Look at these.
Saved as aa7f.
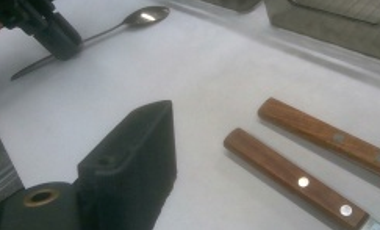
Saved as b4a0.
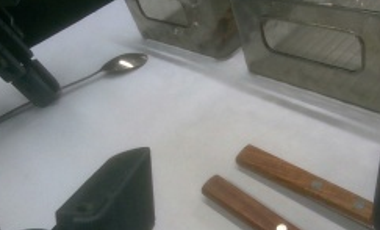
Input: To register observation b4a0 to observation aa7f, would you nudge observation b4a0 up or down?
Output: up
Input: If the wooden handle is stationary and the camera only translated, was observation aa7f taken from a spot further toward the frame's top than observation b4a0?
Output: no
